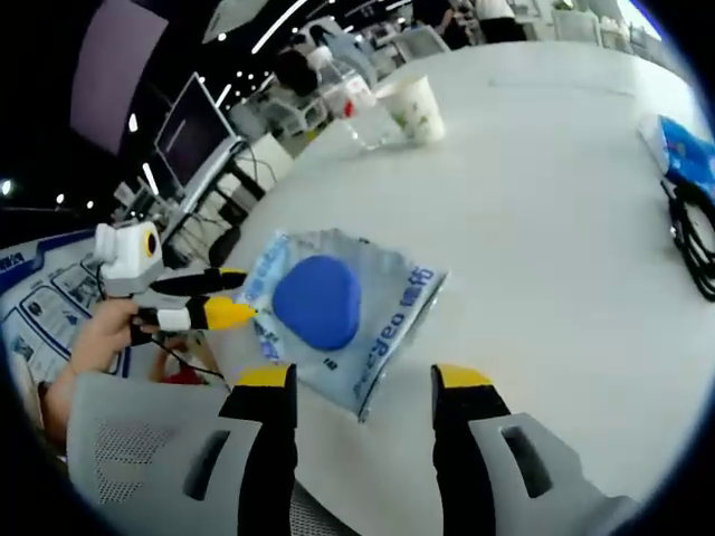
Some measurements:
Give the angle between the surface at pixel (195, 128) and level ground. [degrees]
about 77 degrees
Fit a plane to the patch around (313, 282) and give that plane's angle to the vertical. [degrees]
about 84 degrees
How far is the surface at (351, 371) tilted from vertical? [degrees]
about 78 degrees
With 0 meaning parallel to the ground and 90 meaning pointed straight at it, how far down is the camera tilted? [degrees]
about 42 degrees
